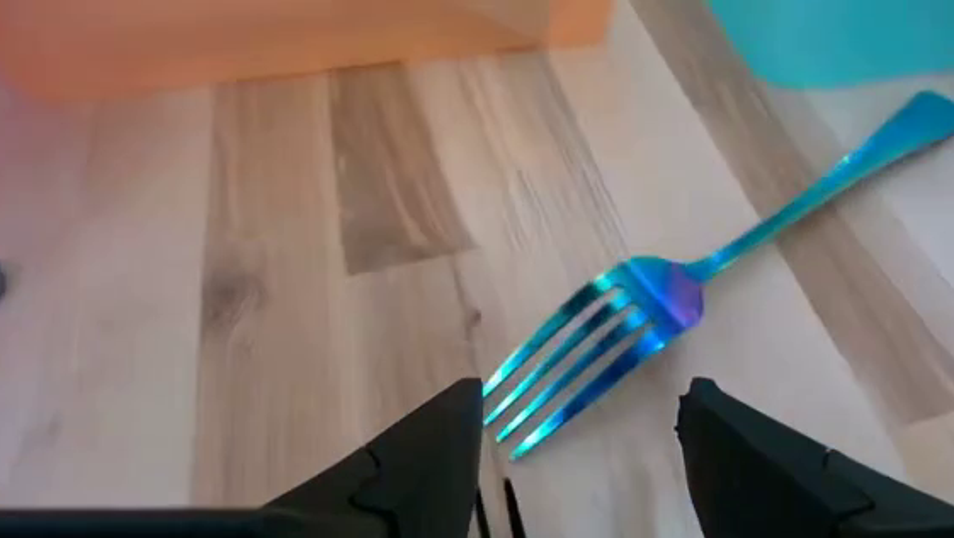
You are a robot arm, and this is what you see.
Q: How would the gripper need to translate, in its own coordinates, for its tips to touch the slim iridescent blue-teal metal fork at pixel (658, 307), in cm? A rough figure will do. Say it as you would aloud.
A: Two centimetres right / one centimetre up / three centimetres forward
